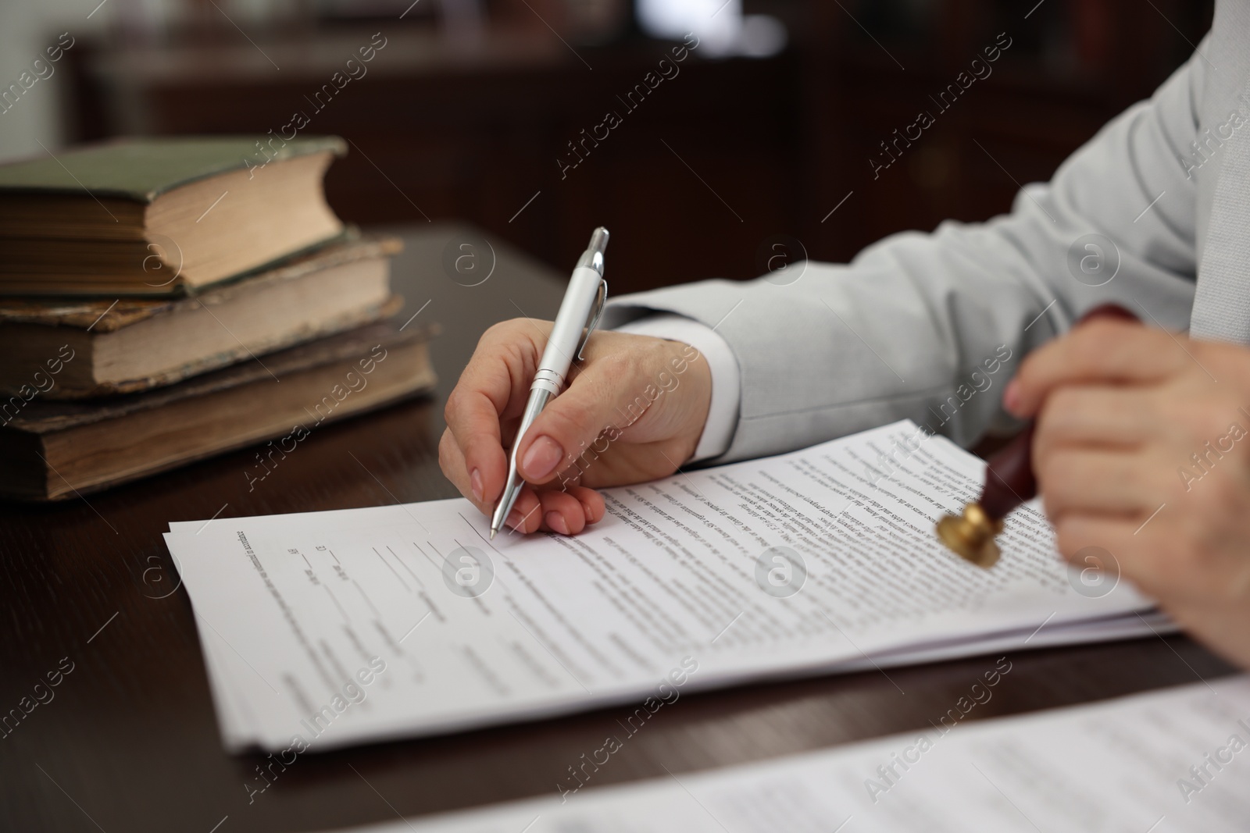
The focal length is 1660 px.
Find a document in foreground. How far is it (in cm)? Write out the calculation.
Pixel: (616, 595)
Endpoints: (204, 639), (1149, 602)
Span in pixels = √((1149 − 204)² + (639 − 602)²) = 946 px
Actual span ≈ 27.4 cm
Depth = focal length × actual span / span in pixels = 1660 × 27.4 / 946 = 48.1 cm
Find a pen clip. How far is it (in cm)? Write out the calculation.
Pixel: (593, 318)
Endpoints: (578, 360), (606, 281)
Span in pixels = √((606 − 578)² + (360 − 281)²) = 84 px
Actual span ≈ 3.0 cm
Depth = focal length × actual span / span in pixels = 1660 × 3.0 / 84 = 59.3 cm
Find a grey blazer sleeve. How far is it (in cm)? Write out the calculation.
Pixel: (962, 293)
Endpoints: (716, 458), (1191, 189)
Span in pixels = √((1191 − 716)² + (458 − 189)²) = 546 px
Actual span ≈ 21.8 cm
Depth = focal length × actual span / span in pixels = 1660 × 21.8 / 546 = 66.3 cm
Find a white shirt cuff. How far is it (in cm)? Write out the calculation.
Pixel: (718, 370)
Endpoints: (673, 315), (731, 439)
Span in pixels = √((731 − 673)² + (439 − 315)²) = 137 px
Actual span ≈ 5.0 cm
Depth = focal length × actual span / span in pixels = 1660 × 5.0 / 137 = 60.6 cm
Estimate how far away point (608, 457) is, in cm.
57.4
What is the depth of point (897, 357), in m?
0.626
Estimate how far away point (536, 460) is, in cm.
52.4
